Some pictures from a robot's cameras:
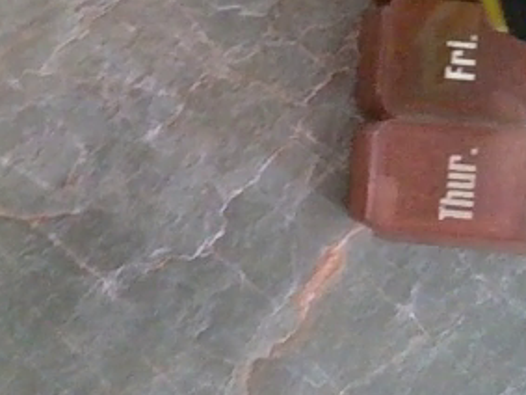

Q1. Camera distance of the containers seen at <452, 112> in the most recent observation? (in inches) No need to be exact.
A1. 7

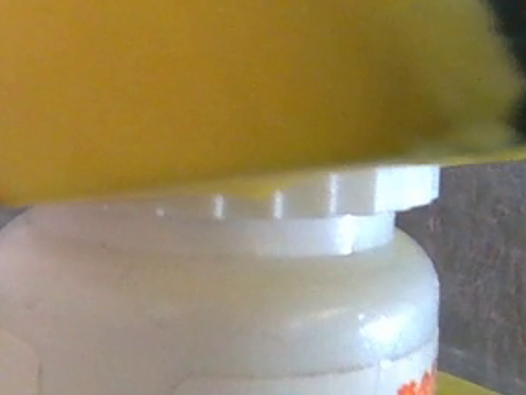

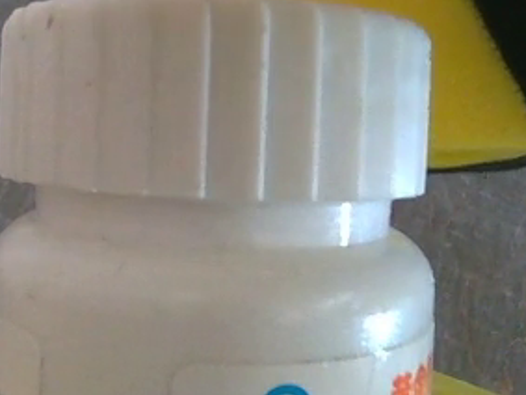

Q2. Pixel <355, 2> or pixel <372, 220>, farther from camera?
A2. pixel <355, 2>

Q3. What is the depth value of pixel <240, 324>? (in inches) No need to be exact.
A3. 2

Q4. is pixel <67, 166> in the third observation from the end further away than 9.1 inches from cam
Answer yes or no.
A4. no

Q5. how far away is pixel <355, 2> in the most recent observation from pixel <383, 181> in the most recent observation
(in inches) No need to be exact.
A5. 2

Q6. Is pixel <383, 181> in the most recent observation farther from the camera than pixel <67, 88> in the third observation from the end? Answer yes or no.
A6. no

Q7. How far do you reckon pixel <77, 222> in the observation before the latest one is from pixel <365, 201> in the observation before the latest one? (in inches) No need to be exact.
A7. 1

